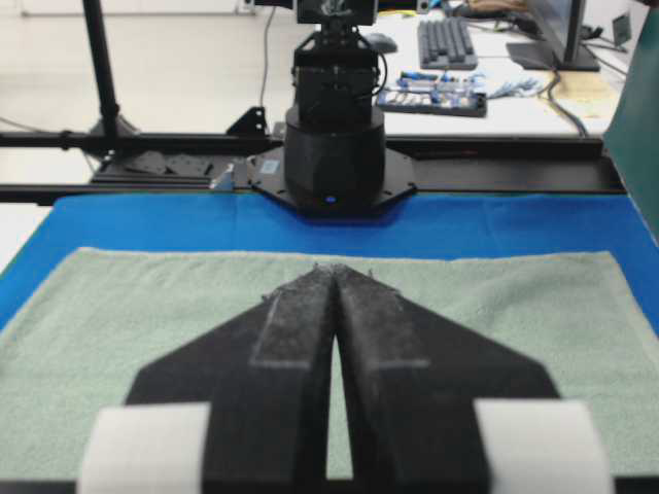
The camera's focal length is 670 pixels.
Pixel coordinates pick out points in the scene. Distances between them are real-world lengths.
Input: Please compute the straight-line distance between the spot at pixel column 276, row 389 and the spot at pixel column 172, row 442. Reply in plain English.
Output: Straight-line distance, the spot at pixel column 276, row 389 to the spot at pixel column 172, row 442: 1.4 cm.
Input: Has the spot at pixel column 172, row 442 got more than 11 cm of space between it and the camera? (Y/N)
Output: N
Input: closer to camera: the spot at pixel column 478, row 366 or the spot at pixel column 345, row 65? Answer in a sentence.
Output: Checking the spot at pixel column 478, row 366 against the spot at pixel column 345, row 65, the one with less depth is the spot at pixel column 478, row 366.
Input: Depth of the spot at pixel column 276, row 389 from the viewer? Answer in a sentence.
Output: The spot at pixel column 276, row 389 has a depth from the camera of 8.4 cm.
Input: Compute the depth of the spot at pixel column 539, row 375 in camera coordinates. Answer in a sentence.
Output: Measured from the camera, the spot at pixel column 539, row 375 is 8.5 cm away.
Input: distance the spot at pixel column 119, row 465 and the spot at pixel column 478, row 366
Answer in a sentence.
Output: The straight-line distance between the spot at pixel column 119, row 465 and the spot at pixel column 478, row 366 is 4.7 cm.
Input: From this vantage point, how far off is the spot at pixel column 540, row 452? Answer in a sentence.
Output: The camera's distance to the spot at pixel column 540, row 452 comes out to 7.7 cm.
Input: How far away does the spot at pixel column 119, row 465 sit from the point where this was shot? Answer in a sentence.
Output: The spot at pixel column 119, row 465 sits 7.6 cm from the camera.
